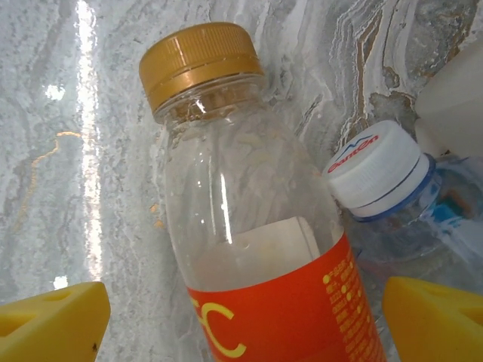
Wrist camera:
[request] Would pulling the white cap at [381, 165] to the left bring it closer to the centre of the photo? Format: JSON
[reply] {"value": "yes"}
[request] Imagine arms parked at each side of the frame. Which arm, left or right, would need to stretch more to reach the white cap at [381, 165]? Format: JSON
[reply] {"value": "left"}
